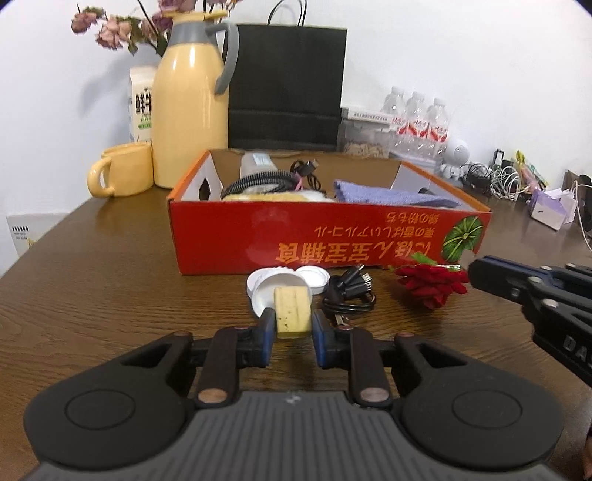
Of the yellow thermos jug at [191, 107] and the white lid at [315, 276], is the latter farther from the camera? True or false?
false
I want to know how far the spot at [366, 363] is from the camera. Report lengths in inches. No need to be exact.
around 3 in
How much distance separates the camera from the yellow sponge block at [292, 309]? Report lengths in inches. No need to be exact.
around 6 in
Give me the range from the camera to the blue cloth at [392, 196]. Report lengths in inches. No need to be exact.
around 12 in
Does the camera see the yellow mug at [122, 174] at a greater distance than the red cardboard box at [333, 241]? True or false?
true
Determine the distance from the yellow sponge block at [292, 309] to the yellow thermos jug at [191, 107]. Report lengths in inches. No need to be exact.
around 15 in
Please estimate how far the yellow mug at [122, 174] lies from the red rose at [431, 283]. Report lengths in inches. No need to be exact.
around 18 in
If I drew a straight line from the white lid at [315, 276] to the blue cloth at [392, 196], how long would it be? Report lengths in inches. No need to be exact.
around 6 in
